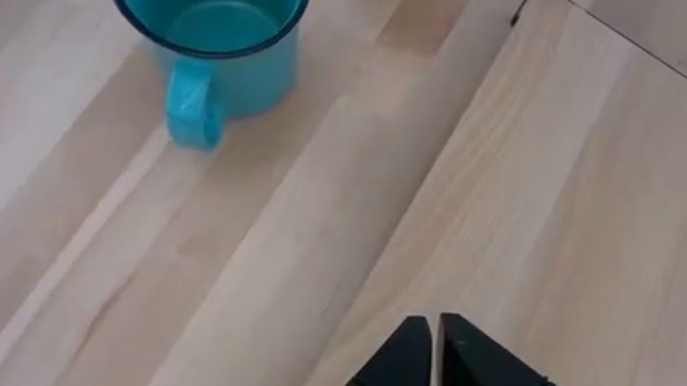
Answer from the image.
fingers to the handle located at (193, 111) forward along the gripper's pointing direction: 21.8cm
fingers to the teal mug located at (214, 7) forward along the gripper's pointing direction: 32.3cm
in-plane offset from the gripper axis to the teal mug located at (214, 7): 13.8cm left; 9.5cm up
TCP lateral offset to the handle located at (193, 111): 12.4cm left
